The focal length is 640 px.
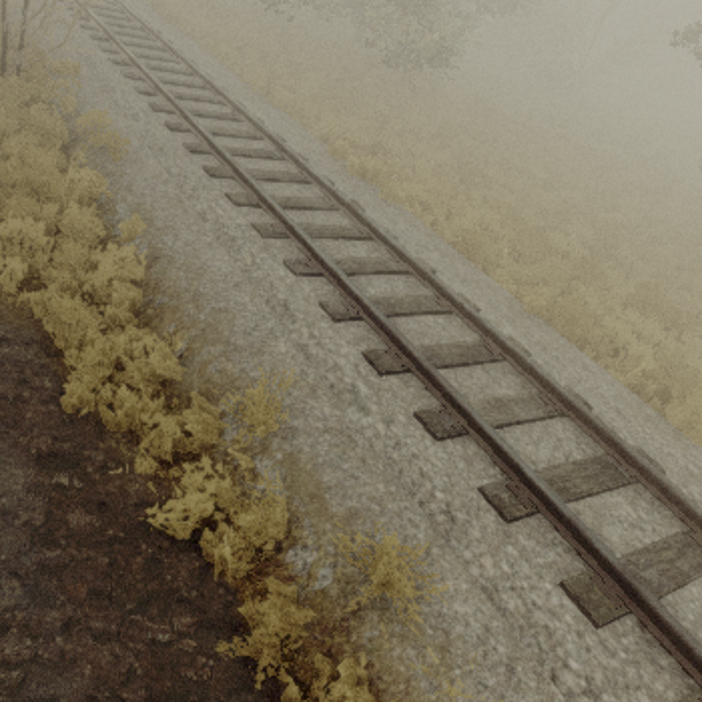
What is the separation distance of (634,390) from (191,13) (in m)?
21.3

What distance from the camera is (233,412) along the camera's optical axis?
20.8ft

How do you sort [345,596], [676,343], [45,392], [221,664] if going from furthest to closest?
[676,343]
[45,392]
[345,596]
[221,664]

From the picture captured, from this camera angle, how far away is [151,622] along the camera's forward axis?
4810 mm

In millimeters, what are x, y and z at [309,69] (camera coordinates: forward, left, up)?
(20773, 1446, 9486)

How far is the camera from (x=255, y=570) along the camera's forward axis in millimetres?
5399

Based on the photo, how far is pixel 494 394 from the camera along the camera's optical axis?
763 centimetres

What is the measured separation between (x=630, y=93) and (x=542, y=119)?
23.8 metres

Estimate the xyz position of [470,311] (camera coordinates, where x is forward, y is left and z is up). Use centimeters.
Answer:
(865, -150, 55)

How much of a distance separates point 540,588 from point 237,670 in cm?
246

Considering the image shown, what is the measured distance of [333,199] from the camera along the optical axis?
35.3 ft

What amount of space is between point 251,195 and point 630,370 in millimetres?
6254

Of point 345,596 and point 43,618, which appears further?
point 345,596

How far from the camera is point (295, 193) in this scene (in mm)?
10670

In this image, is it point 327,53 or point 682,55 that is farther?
point 682,55

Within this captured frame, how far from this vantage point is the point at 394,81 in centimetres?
2281

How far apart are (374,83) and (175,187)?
1373cm

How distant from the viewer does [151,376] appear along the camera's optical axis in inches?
264

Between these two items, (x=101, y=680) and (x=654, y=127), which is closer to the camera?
(x=101, y=680)

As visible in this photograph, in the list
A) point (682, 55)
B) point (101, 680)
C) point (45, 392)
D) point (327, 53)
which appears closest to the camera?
point (101, 680)

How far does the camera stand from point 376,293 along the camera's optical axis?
866 centimetres

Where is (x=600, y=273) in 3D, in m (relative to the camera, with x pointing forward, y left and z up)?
(12.74, -4.60, 1.53)
